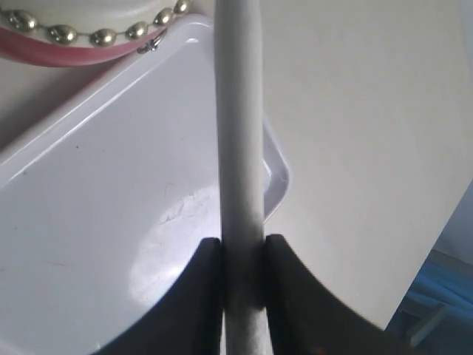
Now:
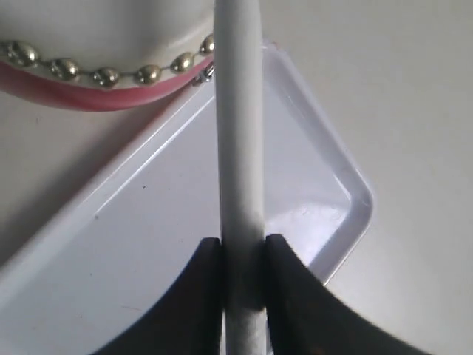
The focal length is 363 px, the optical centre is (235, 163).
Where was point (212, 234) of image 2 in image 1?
[142, 198]
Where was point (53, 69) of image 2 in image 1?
[11, 20]
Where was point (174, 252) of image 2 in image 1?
[104, 213]
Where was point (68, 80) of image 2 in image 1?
[26, 32]
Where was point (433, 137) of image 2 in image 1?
[343, 127]
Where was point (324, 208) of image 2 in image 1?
hidden
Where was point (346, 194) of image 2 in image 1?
[267, 170]
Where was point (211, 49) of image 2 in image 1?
[164, 22]
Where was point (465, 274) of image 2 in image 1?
[357, 245]
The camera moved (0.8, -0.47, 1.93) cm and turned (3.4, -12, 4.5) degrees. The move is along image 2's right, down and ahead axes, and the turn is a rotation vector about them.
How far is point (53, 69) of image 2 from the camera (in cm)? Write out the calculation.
Same point in image 1: (11, 20)
Lens distortion: small
With the camera's turn undone = (11, 20) rotated by (-3.4, 12, -4.5) degrees = (100, 70)
Shift in x = 100 - 53 = 47 px
Pixels from centre = 100 - 235 = -135 px
Depth = (focal length * move right - pixels from centre * move ahead) / shift = (363 * 0.8 - (-135) * 1.93) / 47 = (290.4 - (-260.55)) / 47 = 550.95 / 47 = 11.7 cm
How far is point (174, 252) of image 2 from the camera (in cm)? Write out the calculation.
Same point in image 1: (104, 213)
Lens distortion: small
With the camera's turn undone = (104, 213) rotated by (-3.4, 12, -4.5) degrees = (189, 239)
Shift in x = 189 - 174 = 15 px
Pixels from centre = 189 - 235 = -46 px
Depth = (focal length * move right - pixels from centre * move ahead) / shift = (363 * 0.8 - (-46) * 1.93) / 15 = (290.4 - (-88.78)) / 15 = 379.18 / 15 = 25.3 cm
